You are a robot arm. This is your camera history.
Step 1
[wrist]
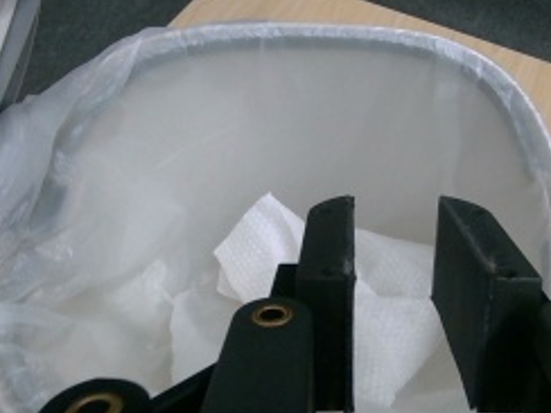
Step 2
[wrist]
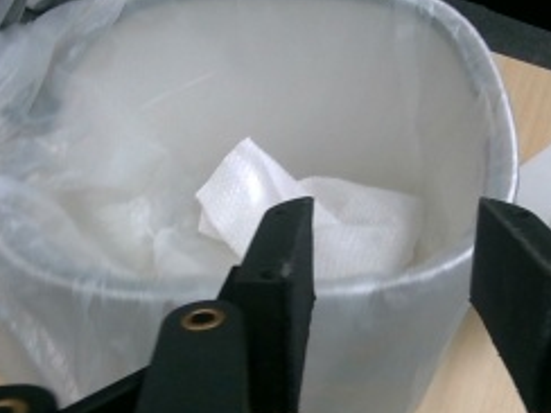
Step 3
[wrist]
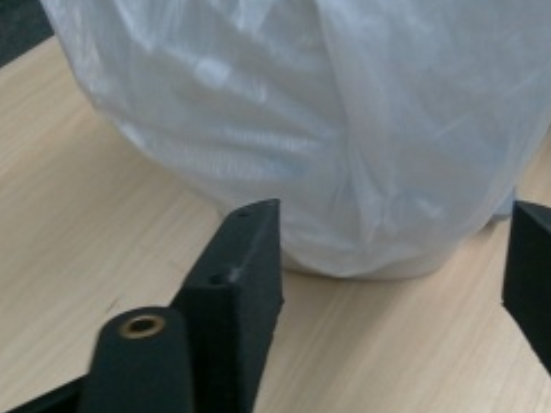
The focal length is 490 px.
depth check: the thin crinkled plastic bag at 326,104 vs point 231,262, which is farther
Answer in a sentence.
Of the two, the thin crinkled plastic bag at 326,104 and point 231,262, the farther is the thin crinkled plastic bag at 326,104.
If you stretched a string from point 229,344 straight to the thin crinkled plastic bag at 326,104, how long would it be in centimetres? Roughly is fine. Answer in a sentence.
The Euclidean distance from point 229,344 to the thin crinkled plastic bag at 326,104 measures 11cm.
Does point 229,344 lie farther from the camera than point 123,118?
no
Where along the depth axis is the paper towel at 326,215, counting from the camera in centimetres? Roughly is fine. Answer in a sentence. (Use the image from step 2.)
The distance from the camera to the paper towel at 326,215 is 29cm.
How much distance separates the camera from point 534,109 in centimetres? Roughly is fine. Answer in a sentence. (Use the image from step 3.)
Seen from the camera, point 534,109 lies at a depth of 16cm.
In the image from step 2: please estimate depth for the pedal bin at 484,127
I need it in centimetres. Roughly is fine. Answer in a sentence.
From the lens, the pedal bin at 484,127 is about 20cm away.
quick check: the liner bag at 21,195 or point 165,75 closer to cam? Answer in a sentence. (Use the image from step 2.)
Depth-wise, of the liner bag at 21,195 and point 165,75, the nearer is the liner bag at 21,195.
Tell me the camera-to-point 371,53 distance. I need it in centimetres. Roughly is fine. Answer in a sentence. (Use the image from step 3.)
The camera is separated from point 371,53 by 14cm.
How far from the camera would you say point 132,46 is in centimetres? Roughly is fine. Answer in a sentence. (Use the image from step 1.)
The estimated depth of point 132,46 from the camera is 22cm.
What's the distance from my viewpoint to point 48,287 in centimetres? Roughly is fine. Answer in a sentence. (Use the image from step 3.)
From where the picture was taken, point 48,287 is about 35cm away.
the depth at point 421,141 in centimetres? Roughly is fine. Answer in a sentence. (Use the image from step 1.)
Relative to the camera, point 421,141 sits at a depth of 25cm.
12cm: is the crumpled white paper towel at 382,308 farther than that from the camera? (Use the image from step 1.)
yes
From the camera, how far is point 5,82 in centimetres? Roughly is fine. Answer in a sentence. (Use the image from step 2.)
The range from the camera to point 5,82 is 20cm.
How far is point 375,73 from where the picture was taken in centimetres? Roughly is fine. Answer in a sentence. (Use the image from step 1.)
The depth of point 375,73 is 23cm.
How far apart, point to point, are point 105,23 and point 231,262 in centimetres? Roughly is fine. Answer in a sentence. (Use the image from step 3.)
The real-world distance between point 105,23 and point 231,262 is approximately 12cm.
